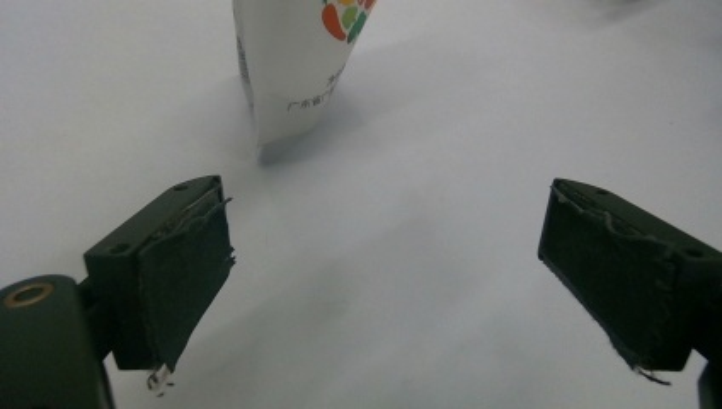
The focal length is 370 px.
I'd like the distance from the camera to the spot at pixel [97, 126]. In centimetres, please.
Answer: From the viewpoint of this photo, the spot at pixel [97, 126] is 16.9 centimetres away.
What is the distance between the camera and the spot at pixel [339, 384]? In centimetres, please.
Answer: Measured from the camera, the spot at pixel [339, 384] is 13.0 centimetres away.
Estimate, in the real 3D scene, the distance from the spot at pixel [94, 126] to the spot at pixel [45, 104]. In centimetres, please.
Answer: The spot at pixel [94, 126] and the spot at pixel [45, 104] sit about 2.7 centimetres from each other.
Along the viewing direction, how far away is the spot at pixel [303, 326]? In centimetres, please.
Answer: The spot at pixel [303, 326] sits 13.8 centimetres from the camera.
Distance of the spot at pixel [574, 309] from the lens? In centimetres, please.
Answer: The estimated depth of the spot at pixel [574, 309] from the camera is 15.3 centimetres.
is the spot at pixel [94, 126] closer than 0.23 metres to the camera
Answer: yes
